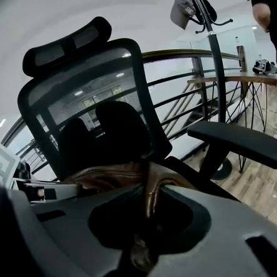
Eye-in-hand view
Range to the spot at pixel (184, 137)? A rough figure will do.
About 99 cm.
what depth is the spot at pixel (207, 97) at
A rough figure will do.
About 84 cm.
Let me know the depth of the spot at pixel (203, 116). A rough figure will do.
About 95 cm.
